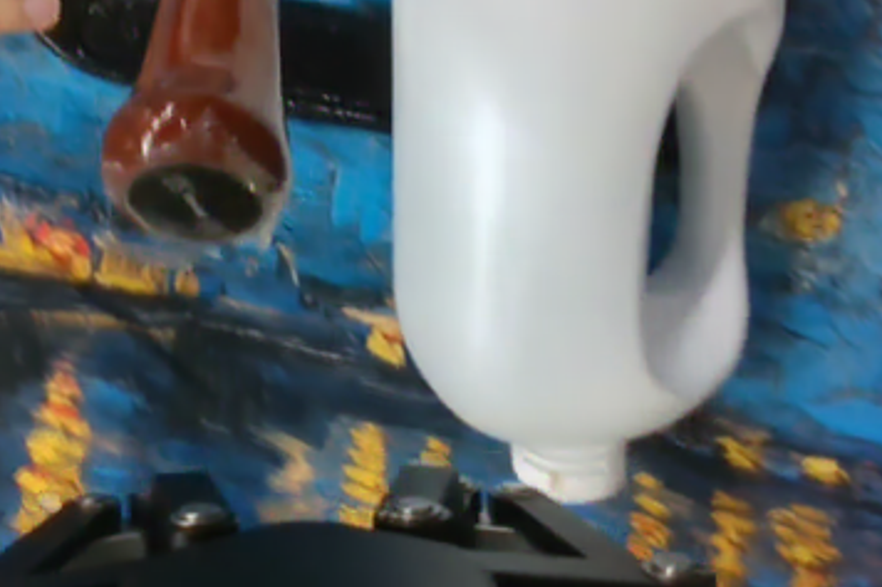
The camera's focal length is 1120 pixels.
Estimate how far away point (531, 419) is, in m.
0.37
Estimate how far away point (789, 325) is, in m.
0.45
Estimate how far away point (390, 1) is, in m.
0.44
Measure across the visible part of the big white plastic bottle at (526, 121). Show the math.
Real size ≈ 12.4 cm
Edges: (395, 121), (751, 121)
Apparent size = 751 - 395 = 356 px
